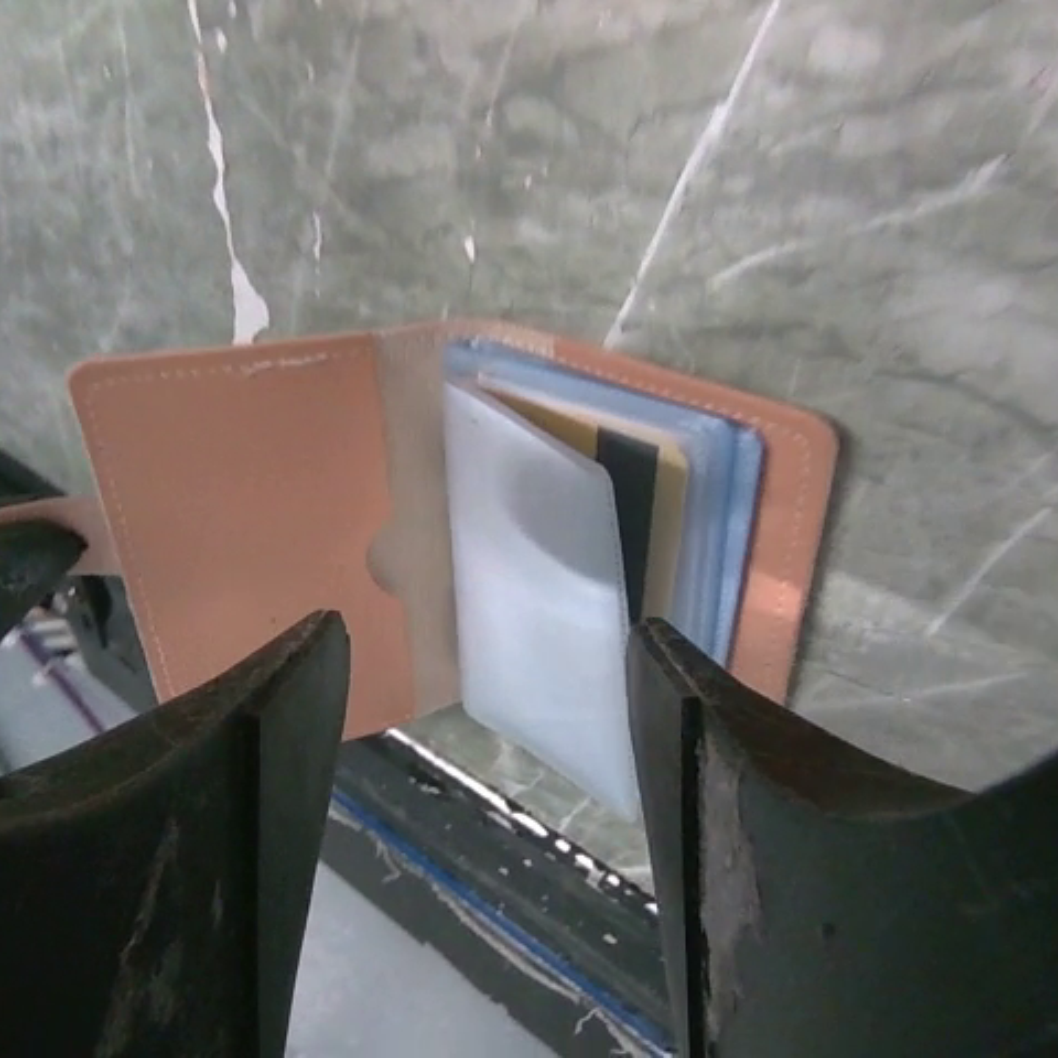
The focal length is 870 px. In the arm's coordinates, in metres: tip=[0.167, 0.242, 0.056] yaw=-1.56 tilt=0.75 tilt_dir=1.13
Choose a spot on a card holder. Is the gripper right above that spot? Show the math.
Card holder: at (239, 530)
Spot straight below the gripper: (574, 567)
Error right in the image: about -0.071 m
Error up in the image: about -0.009 m, ignoring height (the point only appears above the landing spot because of the viewpoint)
Image right, in the arm's axes = (cos(yaw), sin(yaw)) = (cos(-1.56), sin(-1.56)) = (0.011, -1.000)
Image up, in the arm's axes = (-sin(yaw), cos(yaw)) = (1.000, 0.011)
Move = error right * image right + error up * image up = -0.071 * (0.011, -1.000) + (-0.009) * (1.000, 0.011) = (-0.010, 0.071) m
Goal = tip + move = (0.167, 0.242) + (-0.010, 0.071) = (0.157, 0.313) m
Distance to move = sqrt((-0.010)^2 + 0.071^2) = 0.072 m
Lined up (within 0.02 m)? 0.072 >= 0.02, so no
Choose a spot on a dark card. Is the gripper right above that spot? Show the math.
Dark card: at (629, 519)
Spot straight below the gripper: (574, 567)
Error right in the image: about 0.006 m
Error up in the image: about 0.009 m
Image right, in the arm's axes = (cos(yaw), sin(yaw)) = (cos(-1.56), sin(-1.56)) = (0.011, -1.000)
Image up, in the arm's axes = (-sin(yaw), cos(yaw)) = (1.000, 0.011)
Move = error right * image right + error up * image up = 0.006 * (0.011, -1.000) + 0.009 * (1.000, 0.011) = (0.009, -0.006) m
Goal = tip + move = (0.167, 0.242) + (0.009, -0.006) = (0.176, 0.236) m
Distance to move = sqrt(0.009^2 + (-0.006)^2) = 0.011 m
Lined up (within 0.02 m)? 0.011 < 0.02, so yes
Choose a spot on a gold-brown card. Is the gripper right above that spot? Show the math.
Gold-brown card: at (567, 424)
Spot straight below the gripper: (574, 567)
Error right in the image: about -0.011 m
Error up in the image: about 0.022 m
Image right, in the arm's axes = (cos(yaw), sin(yaw)) = (cos(-1.56), sin(-1.56)) = (0.011, -1.000)
Image up, in the arm's axes = (-sin(yaw), cos(yaw)) = (1.000, 0.011)
Move = error right * image right + error up * image up = -0.011 * (0.011, -1.000) + 0.022 * (1.000, 0.011) = (0.022, 0.011) m
Goal = tip + move = (0.167, 0.242) + (0.022, 0.011) = (0.189, 0.253) m
Distance to move = sqrt(0.022^2 + 0.011^2) = 0.025 m
Lined up (within 0.02 m)? 0.025 >= 0.02, so no
